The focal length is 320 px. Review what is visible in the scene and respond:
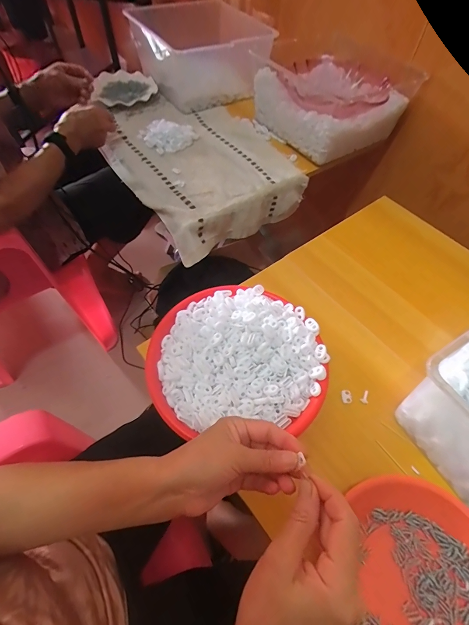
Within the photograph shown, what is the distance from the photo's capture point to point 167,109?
0.77 m

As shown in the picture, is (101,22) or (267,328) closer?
(267,328)

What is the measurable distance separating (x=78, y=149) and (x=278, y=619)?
0.73 meters

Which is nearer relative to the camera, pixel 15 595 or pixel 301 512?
pixel 301 512

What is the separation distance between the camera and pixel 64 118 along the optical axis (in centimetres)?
60.1

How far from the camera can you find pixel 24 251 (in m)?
0.59

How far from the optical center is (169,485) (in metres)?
0.27

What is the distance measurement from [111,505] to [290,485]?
0.512 feet

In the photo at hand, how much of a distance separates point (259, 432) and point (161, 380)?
0.531ft

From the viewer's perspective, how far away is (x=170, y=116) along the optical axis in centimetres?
76.0

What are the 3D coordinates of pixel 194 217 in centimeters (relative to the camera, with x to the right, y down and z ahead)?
(-7.4, -17.5, 59.1)

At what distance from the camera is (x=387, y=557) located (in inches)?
13.67

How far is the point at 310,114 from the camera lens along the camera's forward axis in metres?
0.64

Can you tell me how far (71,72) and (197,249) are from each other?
1.395 ft

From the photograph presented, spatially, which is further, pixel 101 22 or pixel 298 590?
pixel 101 22

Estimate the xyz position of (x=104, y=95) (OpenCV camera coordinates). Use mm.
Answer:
(-310, -517, 767)

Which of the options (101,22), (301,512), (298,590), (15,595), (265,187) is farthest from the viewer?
(101,22)

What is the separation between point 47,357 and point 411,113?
43.83 inches

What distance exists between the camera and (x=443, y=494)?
360 mm

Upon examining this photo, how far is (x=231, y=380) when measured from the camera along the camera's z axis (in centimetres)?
42.9

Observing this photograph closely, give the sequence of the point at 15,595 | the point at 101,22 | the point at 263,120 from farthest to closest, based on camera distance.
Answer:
1. the point at 101,22
2. the point at 263,120
3. the point at 15,595

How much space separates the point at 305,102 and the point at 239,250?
44.0cm

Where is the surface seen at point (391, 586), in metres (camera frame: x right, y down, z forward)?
(0.162, 0.284, 0.334)
